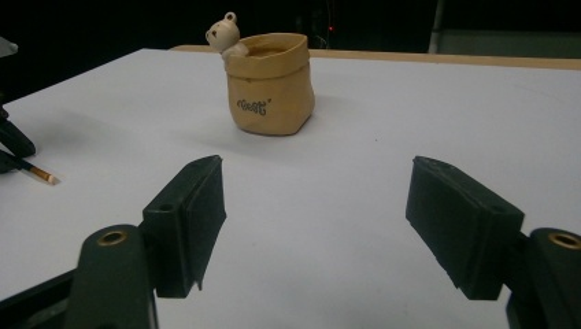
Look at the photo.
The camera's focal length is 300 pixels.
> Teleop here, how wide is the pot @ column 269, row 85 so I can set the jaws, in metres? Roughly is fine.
0.08 metres.
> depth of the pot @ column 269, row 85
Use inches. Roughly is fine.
10 inches.
